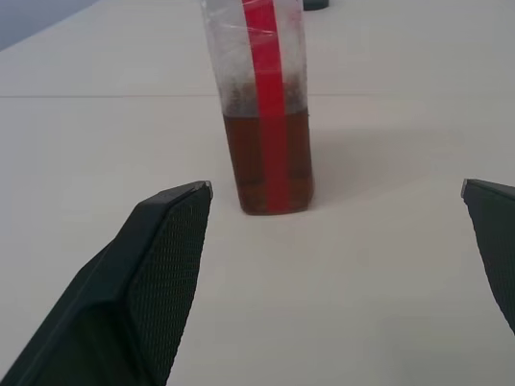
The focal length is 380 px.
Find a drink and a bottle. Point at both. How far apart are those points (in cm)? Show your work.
Drink: at (269, 159), depth ≈ 19.6 cm
Bottle: at (260, 72), depth ≈ 17.7 cm
Difference across the image ≈ 4.1 cm
Depth difference = 19.6 - 17.7 = 1.9 cm
Total distance = √(difference across the image² + depth difference²) = √(4.1² + 1.9²) = 4.5 cm
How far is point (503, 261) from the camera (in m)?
0.081
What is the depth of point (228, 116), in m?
0.187
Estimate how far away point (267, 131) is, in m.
0.189
